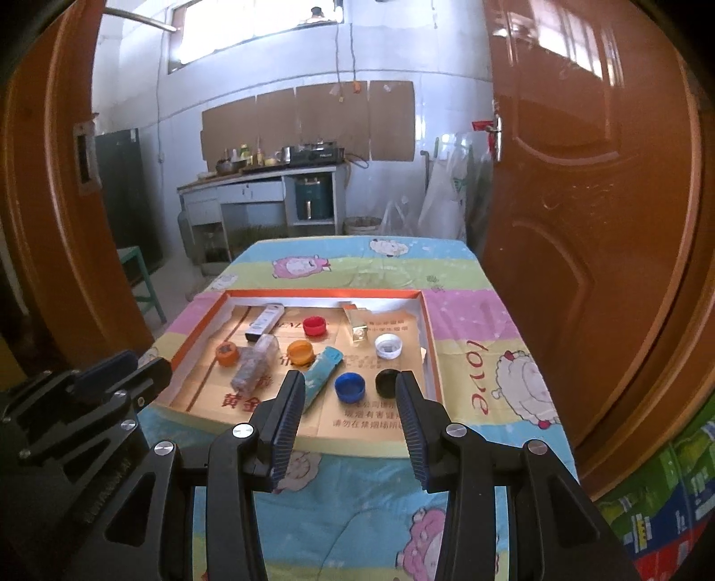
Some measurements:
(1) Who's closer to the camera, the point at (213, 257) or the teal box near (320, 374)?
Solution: The teal box near (320, 374).
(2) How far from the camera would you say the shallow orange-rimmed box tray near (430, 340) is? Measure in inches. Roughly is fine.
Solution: 12 in.
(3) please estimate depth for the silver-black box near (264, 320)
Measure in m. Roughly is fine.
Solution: 0.36 m.
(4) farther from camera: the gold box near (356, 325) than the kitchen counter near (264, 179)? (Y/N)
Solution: N.
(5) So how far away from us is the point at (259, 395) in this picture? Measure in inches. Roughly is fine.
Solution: 11 in.
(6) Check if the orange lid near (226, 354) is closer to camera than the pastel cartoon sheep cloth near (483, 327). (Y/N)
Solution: Y.
